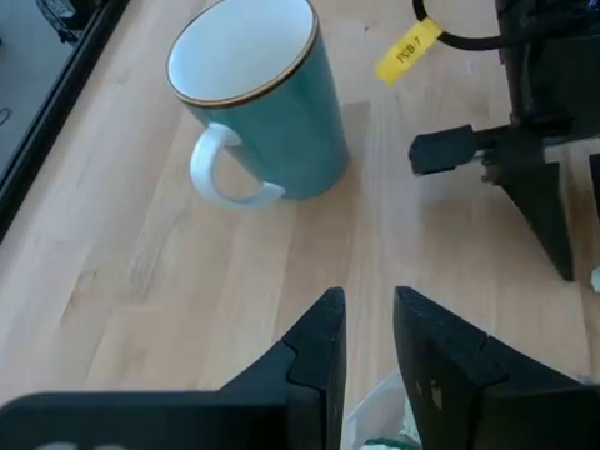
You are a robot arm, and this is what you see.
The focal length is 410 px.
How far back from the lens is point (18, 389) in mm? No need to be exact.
Looks like 323 mm.
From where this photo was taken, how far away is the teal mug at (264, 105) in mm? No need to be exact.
Looks like 219 mm.
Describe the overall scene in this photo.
A camera looks down on a light wooden tabletop, with the dark jaws of a gripper at the bottom edge. A cup with a pale handle stands toward the top, and black robotic hardware with a cable and a yellow label is on the right. Something whitish and partly hidden is visible between the jaws at the bottom.
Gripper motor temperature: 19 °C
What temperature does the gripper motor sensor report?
The gripper motor temperature is 19 °C.
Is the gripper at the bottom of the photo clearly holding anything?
It isn't clear, because a whitish item shows between the open jaws but is partly hidden.
